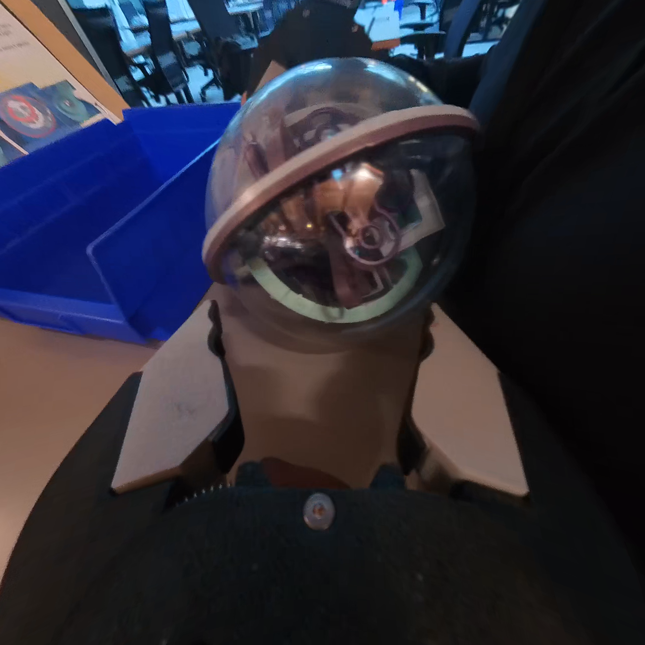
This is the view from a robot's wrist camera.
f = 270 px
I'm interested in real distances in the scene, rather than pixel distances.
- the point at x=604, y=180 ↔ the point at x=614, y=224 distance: 2.0cm
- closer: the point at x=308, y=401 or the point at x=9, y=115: the point at x=308, y=401
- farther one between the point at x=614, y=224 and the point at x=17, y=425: the point at x=17, y=425
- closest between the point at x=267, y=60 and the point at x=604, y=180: the point at x=604, y=180
